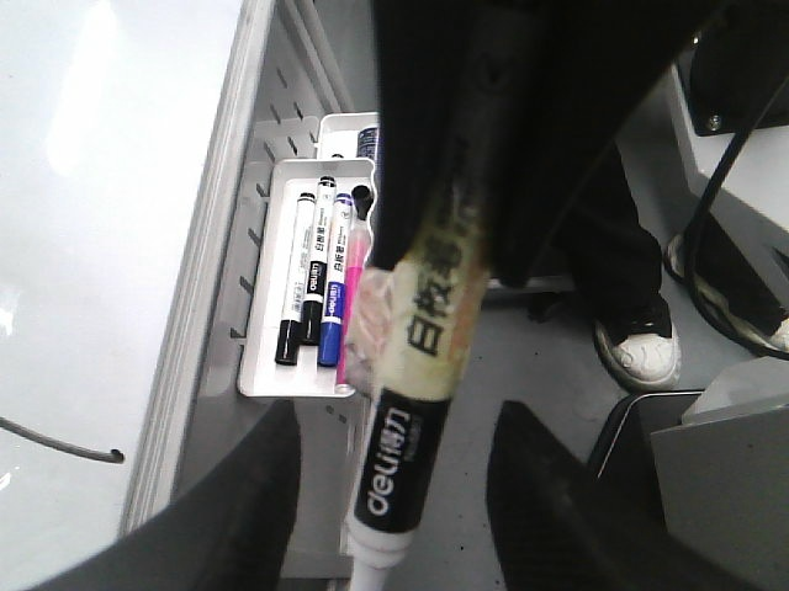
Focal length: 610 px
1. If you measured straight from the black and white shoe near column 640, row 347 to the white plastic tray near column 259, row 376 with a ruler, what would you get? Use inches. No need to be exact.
Around 30 inches.
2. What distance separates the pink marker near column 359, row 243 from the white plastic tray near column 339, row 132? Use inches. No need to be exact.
Around 8 inches.
